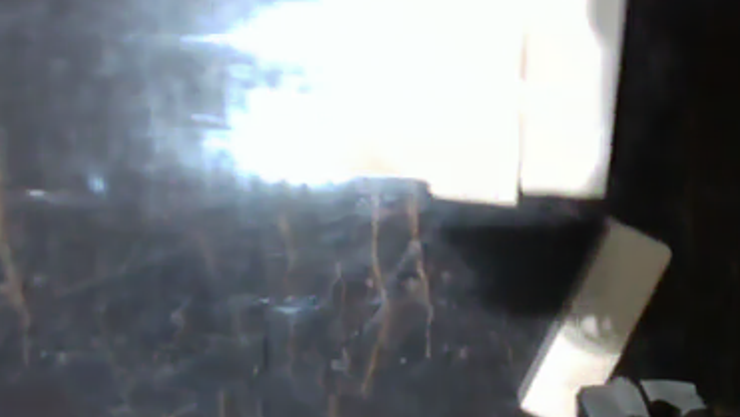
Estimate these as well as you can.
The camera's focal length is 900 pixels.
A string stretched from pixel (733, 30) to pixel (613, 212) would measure 76 mm.
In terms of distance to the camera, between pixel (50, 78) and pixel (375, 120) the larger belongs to pixel (50, 78).
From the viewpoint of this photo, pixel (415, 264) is 330 mm away.
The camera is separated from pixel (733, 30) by 304 mm.
